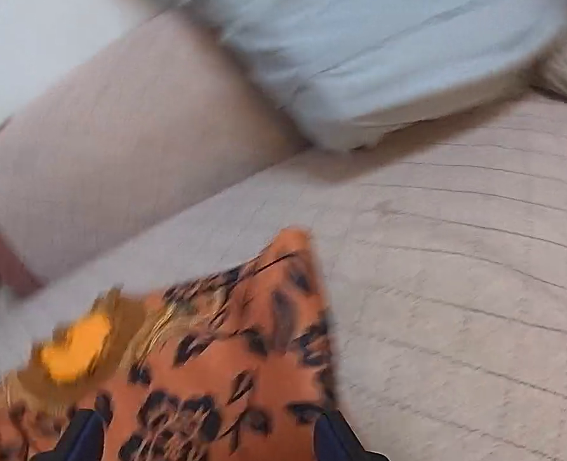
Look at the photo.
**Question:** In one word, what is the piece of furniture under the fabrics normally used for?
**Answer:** Resting

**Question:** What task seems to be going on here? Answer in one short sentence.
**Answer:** Someone or something seems to be handling a patterned orange cloth, perhaps to fold or tidy it.

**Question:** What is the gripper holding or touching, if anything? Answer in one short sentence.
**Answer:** The gripper's dark tips are at the orange cloth with dark floral patterns, but it isn't clear whether they are gripping it.

**Question:** Tell me by how much the surface at 366,259 is farther from the camera than the surface at 167,385.
**Answer:** Close to 1.8 in.

**Question:** please estimate depth for the pale checked bedcover near 516,306
**Answer:** Roughly 7.7 in from the viewpoint.

